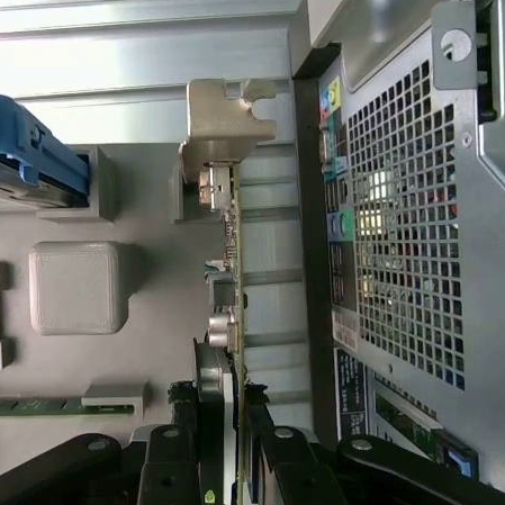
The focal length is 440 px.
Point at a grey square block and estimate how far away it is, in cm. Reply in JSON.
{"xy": [80, 291], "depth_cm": 13.4}
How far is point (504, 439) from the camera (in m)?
0.125
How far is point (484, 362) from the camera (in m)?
0.131
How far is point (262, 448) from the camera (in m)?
0.104
